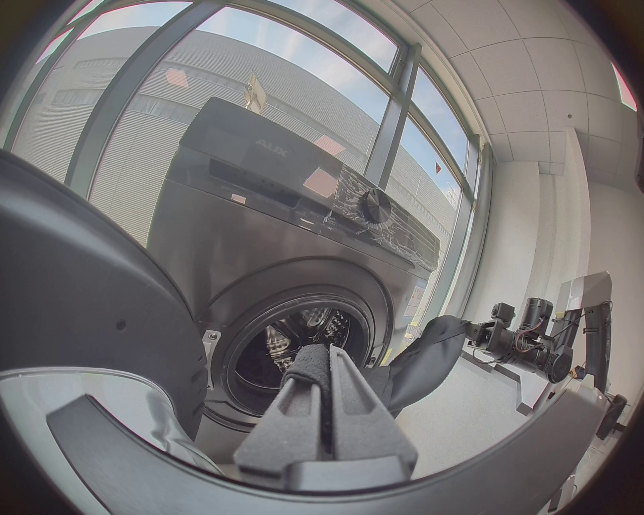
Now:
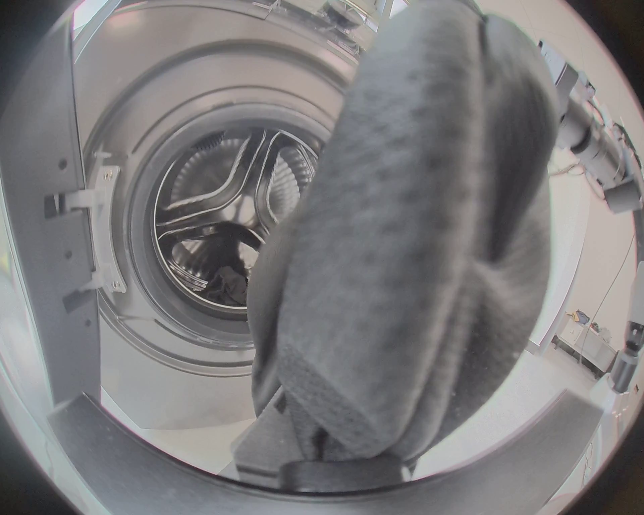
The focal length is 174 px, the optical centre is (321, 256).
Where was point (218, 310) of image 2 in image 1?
[260, 390]
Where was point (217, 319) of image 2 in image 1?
[260, 397]
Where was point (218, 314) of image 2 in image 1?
[260, 393]
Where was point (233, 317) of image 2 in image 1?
[269, 395]
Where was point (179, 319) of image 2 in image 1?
[242, 402]
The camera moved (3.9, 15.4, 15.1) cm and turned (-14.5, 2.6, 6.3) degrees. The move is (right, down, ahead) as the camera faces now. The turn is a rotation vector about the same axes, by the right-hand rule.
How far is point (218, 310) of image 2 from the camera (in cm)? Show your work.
In image 1: (260, 390)
Lens distortion: too large to triangulate
Depth by eye ≈ 25.8 cm
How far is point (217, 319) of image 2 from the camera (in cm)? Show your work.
In image 1: (260, 397)
Lens distortion: too large to triangulate
Depth by eye ≈ 24.5 cm
